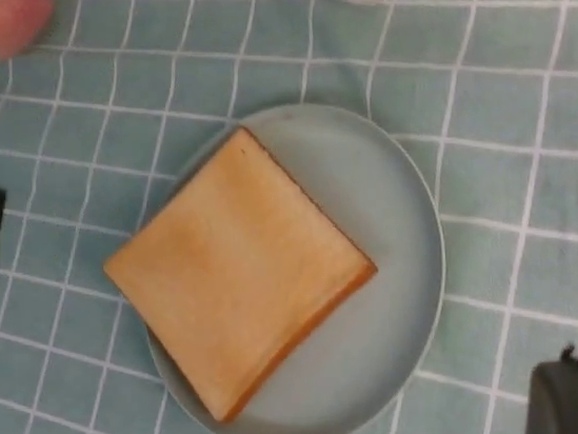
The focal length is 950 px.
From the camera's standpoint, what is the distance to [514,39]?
511mm

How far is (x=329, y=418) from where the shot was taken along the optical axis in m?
0.513

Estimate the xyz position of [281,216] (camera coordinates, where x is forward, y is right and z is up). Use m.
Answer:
(0.508, -0.004, 0.000)

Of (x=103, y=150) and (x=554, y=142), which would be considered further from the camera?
(x=103, y=150)

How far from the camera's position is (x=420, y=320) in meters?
0.493

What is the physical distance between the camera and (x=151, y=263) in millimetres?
545

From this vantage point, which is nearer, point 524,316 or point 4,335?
point 524,316

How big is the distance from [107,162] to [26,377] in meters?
0.152

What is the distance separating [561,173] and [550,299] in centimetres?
6.4

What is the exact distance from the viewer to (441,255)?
486mm

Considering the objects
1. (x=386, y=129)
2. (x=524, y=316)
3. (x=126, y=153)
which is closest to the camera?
(x=524, y=316)

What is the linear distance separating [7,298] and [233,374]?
0.737ft

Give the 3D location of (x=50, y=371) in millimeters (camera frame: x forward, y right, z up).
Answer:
(620, -155, -100)

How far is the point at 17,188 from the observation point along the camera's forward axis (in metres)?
0.673

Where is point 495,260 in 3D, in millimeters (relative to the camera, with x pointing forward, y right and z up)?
(490, 105, -22)

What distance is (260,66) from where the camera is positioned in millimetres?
585

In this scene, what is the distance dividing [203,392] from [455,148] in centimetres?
18.7

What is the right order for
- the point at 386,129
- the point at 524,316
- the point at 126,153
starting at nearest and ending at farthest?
the point at 524,316 → the point at 386,129 → the point at 126,153

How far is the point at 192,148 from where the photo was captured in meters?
0.601

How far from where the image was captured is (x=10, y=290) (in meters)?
0.654

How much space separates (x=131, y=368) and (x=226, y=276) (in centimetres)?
11.4

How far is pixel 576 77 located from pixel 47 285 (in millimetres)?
361

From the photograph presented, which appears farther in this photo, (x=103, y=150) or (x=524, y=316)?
(x=103, y=150)
